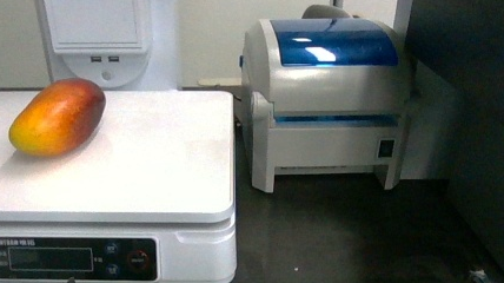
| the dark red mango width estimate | 5.9 cm |
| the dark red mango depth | 42.0 cm |
